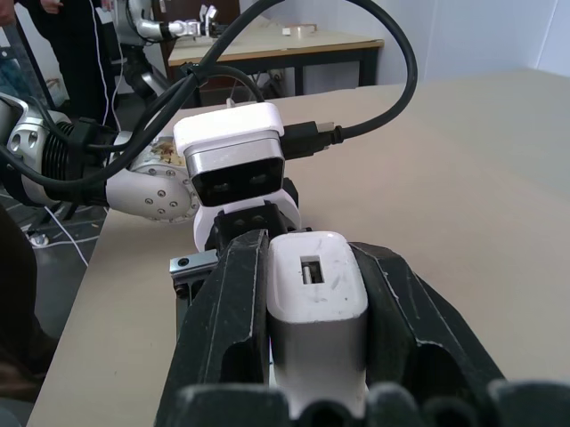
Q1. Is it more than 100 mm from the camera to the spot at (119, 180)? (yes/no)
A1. Yes.

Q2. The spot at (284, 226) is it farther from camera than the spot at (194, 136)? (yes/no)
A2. Yes.

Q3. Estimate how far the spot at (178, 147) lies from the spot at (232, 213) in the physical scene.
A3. 53 mm.

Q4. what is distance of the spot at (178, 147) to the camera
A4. 157 mm.

